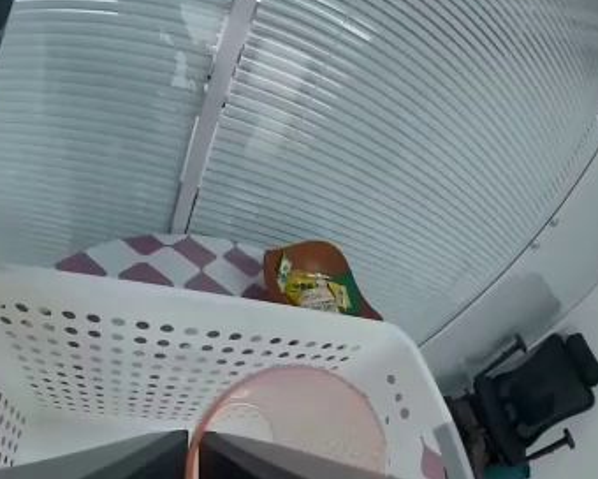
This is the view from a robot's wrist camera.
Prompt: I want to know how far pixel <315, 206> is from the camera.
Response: Approximately 66 cm.

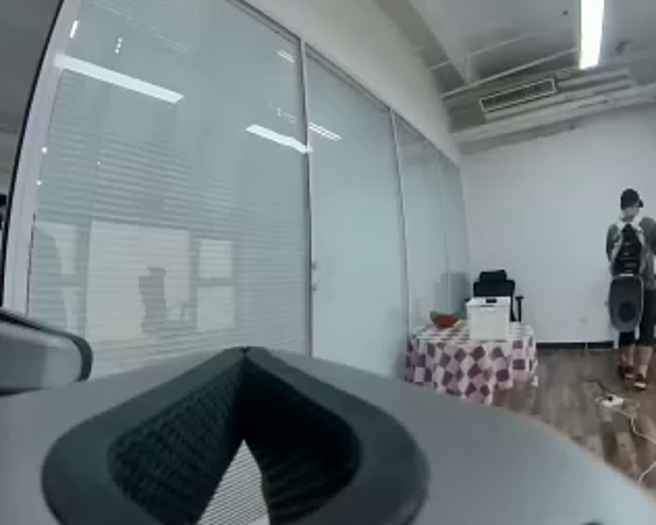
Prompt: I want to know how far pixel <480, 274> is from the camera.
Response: Approximately 419 cm.

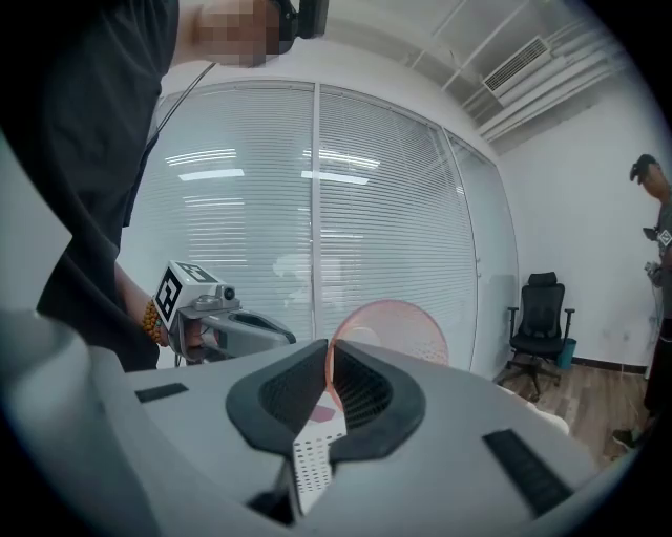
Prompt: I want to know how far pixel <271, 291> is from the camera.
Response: Approximately 59 cm.

